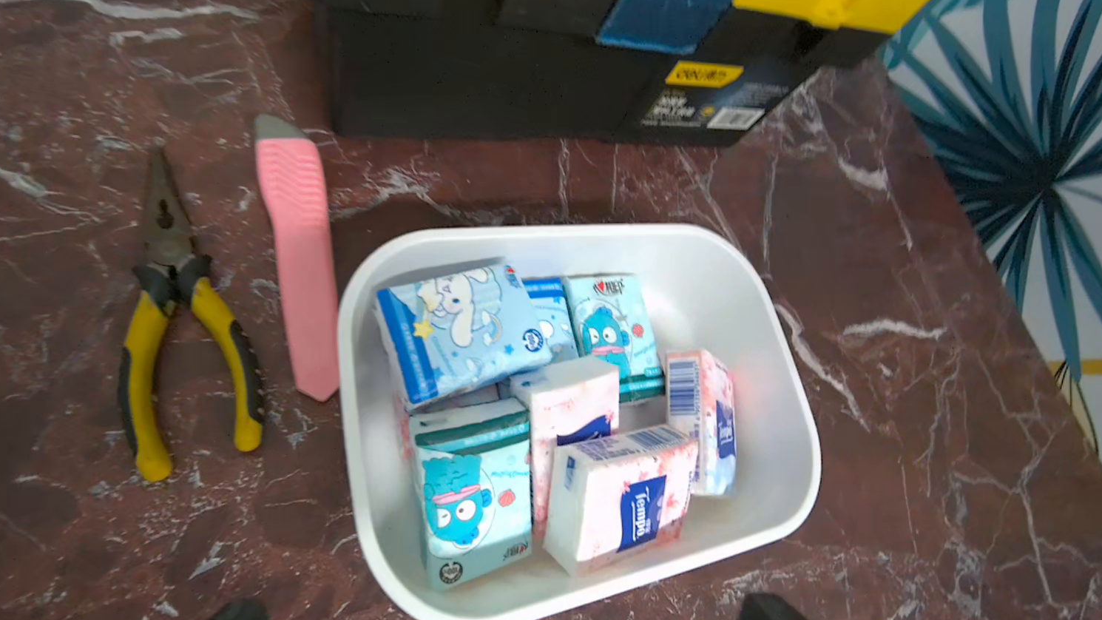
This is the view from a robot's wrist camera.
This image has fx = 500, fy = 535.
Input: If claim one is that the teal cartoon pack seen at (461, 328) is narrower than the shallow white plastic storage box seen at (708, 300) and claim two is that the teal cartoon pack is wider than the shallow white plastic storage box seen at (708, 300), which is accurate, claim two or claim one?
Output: Claim one
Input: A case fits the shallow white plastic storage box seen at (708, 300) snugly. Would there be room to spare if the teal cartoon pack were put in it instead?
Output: Yes
